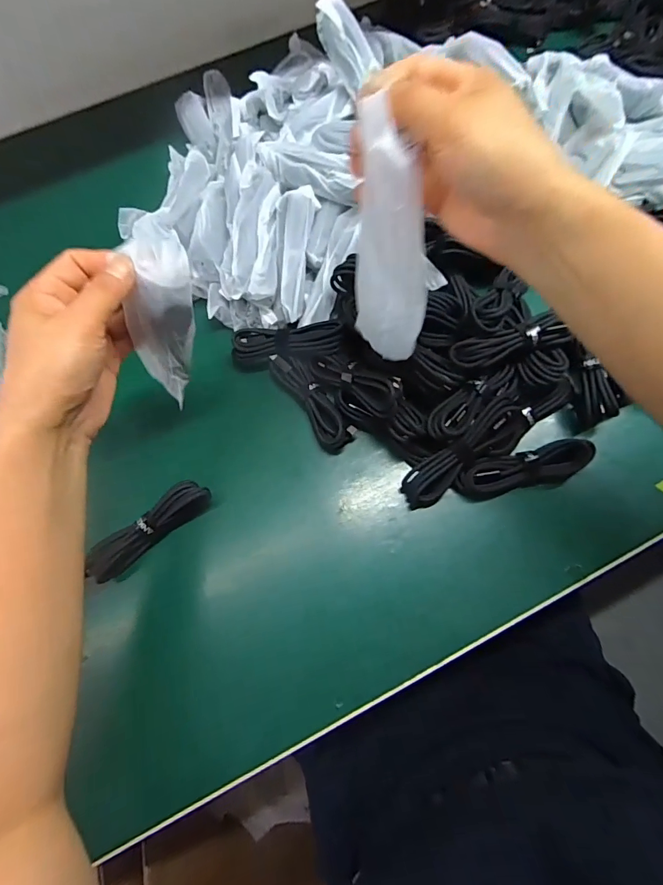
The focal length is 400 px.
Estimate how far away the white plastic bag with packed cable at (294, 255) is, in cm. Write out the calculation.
Edges: (308, 185), (286, 324)
Actual size ≈ 13.1 cm
Size in the image = √((308 − 286)² + (324 − 185)²) = 141 px
Distance = focal length × actual size / size in the image = 400 × 13.1 / 141 = 37.2 cm
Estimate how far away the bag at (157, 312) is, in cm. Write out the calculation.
Edges: (157, 222), (169, 394)
Actual size ≈ 12.5 cm
Size in the image = √((169 − 157)² + (394 − 222)²) = 172 px
Distance = focal length × actual size / size in the image = 400 × 12.5 / 172 = 29.1 cm
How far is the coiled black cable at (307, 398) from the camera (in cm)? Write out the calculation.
Edges: (277, 355), (342, 449)
Actual size ≈ 10.5 cm
Size in the image = √((342 − 277)² + (449 − 355)²) = 114 px
Distance = focal length × actual size / size in the image = 400 × 10.5 / 114 = 36.8 cm
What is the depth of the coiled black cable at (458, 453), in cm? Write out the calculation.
Edges: (408, 505), (521, 409)
Actual size ≈ 12.2 cm
Size in the image = √((521 − 408)² + (505 − 409)²) = 148 px
Distance = focal length × actual size / size in the image = 400 × 12.2 / 148 = 33.0 cm
